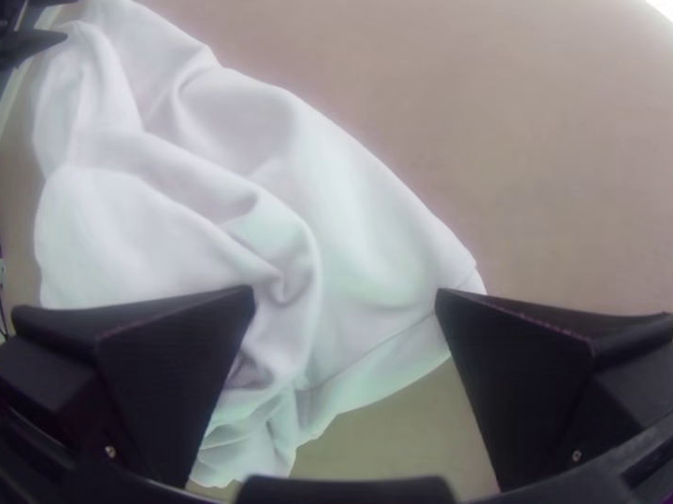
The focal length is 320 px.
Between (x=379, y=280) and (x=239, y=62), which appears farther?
(x=239, y=62)

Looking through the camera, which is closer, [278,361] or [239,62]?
[278,361]

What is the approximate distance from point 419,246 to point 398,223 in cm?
1.2

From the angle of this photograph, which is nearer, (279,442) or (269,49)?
(279,442)

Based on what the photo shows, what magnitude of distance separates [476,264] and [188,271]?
0.390 feet

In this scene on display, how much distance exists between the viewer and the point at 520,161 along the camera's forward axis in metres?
0.122

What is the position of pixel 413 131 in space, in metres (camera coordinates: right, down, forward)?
(0.035, -0.055, 0.136)

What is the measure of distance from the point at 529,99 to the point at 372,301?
11.8 cm

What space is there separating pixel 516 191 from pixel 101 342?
0.150m

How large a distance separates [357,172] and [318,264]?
39 millimetres

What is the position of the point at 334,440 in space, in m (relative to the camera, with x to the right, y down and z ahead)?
(-0.002, 0.102, 0.151)

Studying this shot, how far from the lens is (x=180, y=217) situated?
118 mm

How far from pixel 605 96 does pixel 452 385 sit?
0.536 feet

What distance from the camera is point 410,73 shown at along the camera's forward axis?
135 mm

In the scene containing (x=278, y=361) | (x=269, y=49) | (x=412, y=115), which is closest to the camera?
(x=278, y=361)

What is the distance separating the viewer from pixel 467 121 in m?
0.129

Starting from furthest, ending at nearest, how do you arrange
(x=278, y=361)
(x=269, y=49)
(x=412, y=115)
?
(x=269, y=49) → (x=412, y=115) → (x=278, y=361)

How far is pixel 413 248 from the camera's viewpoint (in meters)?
0.118

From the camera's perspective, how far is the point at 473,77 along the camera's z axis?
0.126 meters

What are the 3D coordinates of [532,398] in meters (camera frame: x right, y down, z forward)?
(0.043, 0.034, 0.057)

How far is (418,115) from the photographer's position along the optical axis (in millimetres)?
135

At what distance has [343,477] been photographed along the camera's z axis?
0.151 metres

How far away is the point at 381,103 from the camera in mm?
140
